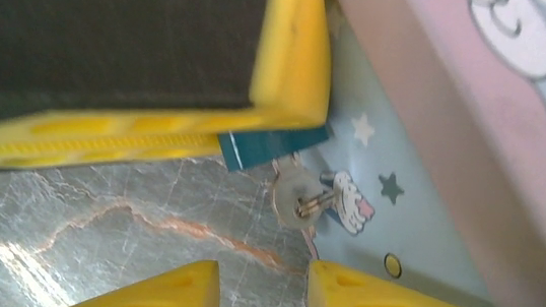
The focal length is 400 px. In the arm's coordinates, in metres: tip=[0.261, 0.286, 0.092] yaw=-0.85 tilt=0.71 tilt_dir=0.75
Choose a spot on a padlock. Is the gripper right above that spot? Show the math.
Padlock: pixel (293, 196)
Spot straight below the gripper: (268, 259)
Offset right in the image ≈ 0.007 m
Offset up in the image ≈ 0.020 m
Image right, in the arm's axes = (cos(yaw), sin(yaw)) = (cos(-0.85), sin(-0.85)) = (0.660, -0.751)
Image up, in the arm's axes = (-sin(yaw), cos(yaw)) = (0.751, 0.660)
Move = offset right × image right + offset up × image up = 0.007 × (0.660, -0.751) + 0.020 × (0.751, 0.660) = (0.020, 0.008) m
Goal = tip + move = (0.261, 0.286) + (0.020, 0.008) = (0.281, 0.294) m
Length of the move = √(0.020² + 0.008²) = 0.022 m
Lined up (within 0.02 m)? 0.022 ≥ 0.02, so no
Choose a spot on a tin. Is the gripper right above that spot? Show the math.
Tin: pixel (463, 123)
Spot straight below the gripper: (268, 259)
Offset right in the image ≈ 0.032 m
Offset up in the image ≈ 0.027 m
Image right, in the arm's axes = (cos(yaw), sin(yaw)) = (cos(-0.85), sin(-0.85)) = (0.660, -0.751)
Image up, in the arm's axes = (-sin(yaw), cos(yaw)) = (0.751, 0.660)
Move = offset right × image right + offset up × image up = 0.032 × (0.660, -0.751) + 0.027 × (0.751, 0.660) = (0.041, -0.006) m
Goal = tip + move = (0.261, 0.286) + (0.041, -0.006) = (0.302, 0.280) m
Length of the move = √(0.041² + (-0.006)²) = 0.041 m
Lined up (within 0.02 m)? 0.041 ≥ 0.02, so no
